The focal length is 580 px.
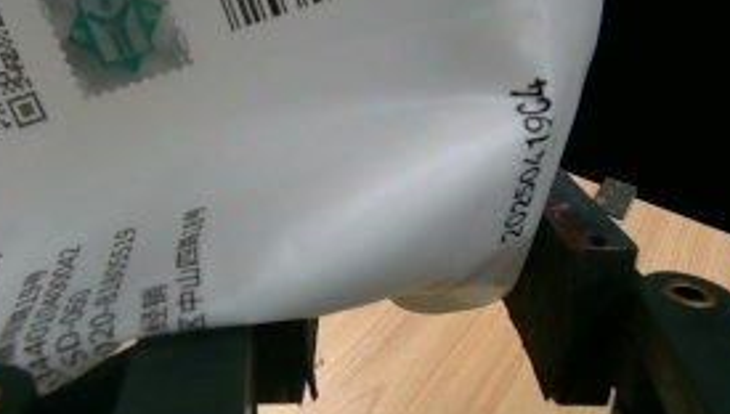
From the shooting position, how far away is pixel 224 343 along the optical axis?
0.205ft

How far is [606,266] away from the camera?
0.239 ft

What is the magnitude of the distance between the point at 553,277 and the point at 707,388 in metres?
0.023

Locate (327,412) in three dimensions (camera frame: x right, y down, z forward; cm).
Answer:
(-1.4, 7.9, 22.8)

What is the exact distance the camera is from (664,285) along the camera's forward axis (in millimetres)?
74

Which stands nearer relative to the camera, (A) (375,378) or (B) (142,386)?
(B) (142,386)

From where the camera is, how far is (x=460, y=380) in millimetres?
247

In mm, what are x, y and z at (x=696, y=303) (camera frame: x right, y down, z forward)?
(40, 12, 71)

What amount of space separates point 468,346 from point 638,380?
0.632ft

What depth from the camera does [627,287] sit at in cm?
7.4

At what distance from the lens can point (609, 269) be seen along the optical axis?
73mm

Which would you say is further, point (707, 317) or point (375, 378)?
point (375, 378)

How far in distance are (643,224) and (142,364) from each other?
1.154ft

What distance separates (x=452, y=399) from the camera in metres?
0.239

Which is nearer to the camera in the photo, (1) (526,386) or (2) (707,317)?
(2) (707,317)

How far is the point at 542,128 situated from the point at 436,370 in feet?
0.653

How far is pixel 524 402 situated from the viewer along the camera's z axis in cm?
24.1
